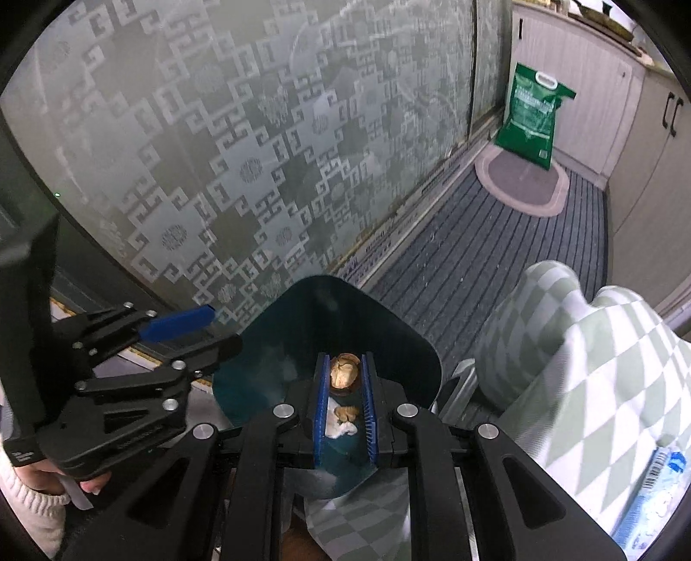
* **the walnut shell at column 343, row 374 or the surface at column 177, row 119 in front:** The walnut shell at column 343, row 374.
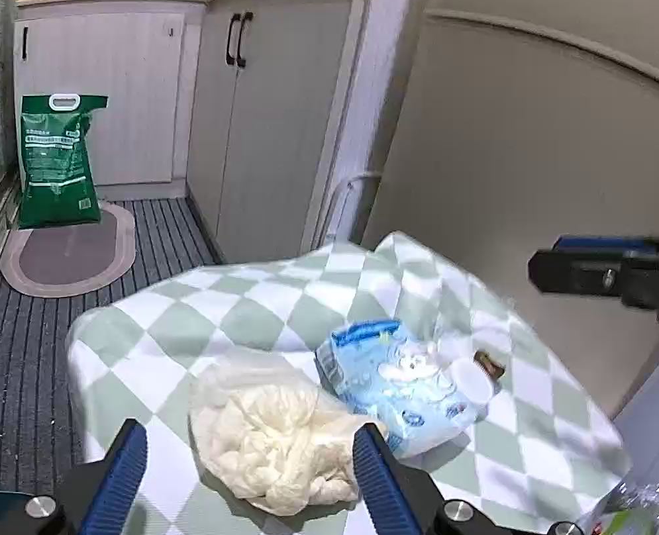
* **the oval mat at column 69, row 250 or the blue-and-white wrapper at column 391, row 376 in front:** The blue-and-white wrapper.
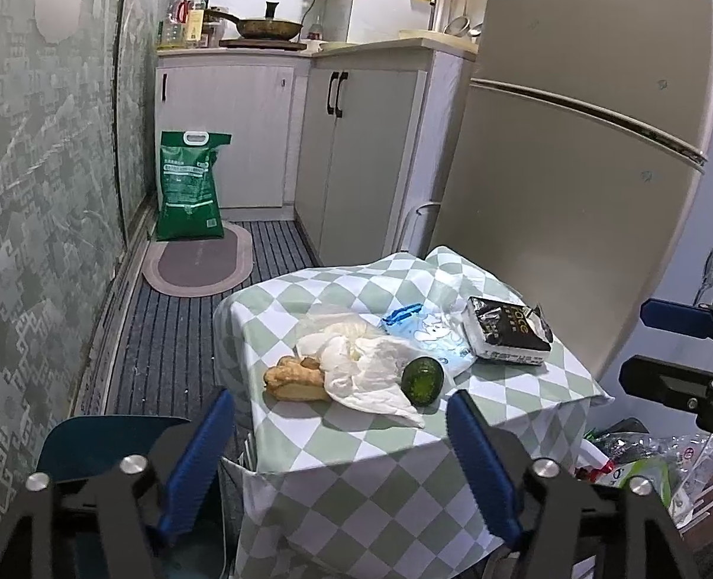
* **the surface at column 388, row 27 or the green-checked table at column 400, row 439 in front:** The green-checked table at column 400, row 439.
